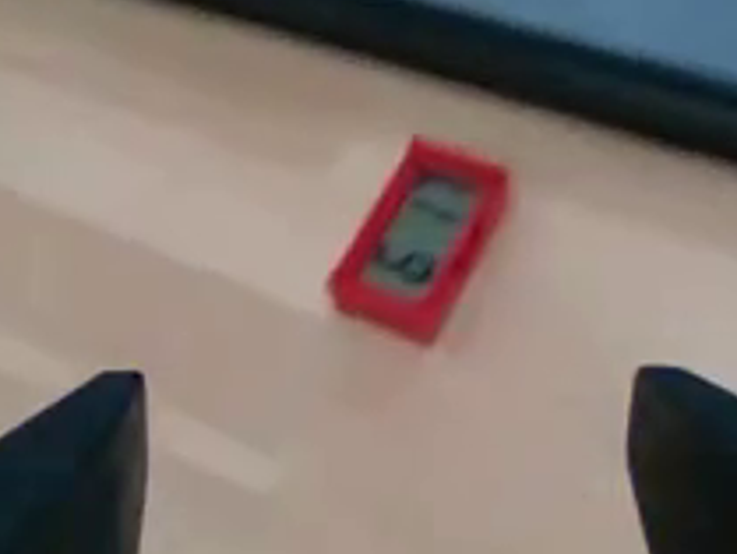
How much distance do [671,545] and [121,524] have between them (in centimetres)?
4.6

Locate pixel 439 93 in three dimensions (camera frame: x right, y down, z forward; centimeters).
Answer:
(2.4, -6.5, 40.4)

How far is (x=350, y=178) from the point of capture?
38.9 centimetres

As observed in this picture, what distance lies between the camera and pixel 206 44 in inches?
17.04

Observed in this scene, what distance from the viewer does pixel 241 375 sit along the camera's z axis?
13.98 inches

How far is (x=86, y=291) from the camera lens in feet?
1.244

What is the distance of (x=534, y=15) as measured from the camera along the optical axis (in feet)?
5.059

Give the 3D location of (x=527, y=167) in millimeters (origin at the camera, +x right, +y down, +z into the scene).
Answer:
(51, -36, 382)

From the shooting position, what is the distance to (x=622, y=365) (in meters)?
0.339

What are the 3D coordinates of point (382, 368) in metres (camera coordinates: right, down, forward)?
(0.003, 0.027, 0.350)

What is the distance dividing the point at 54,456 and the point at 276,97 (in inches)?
13.33

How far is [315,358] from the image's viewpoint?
355 millimetres

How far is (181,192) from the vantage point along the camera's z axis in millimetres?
397

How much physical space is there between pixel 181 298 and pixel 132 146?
0.070 metres

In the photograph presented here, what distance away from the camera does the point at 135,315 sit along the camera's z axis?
37.1 cm

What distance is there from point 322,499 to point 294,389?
3.6cm
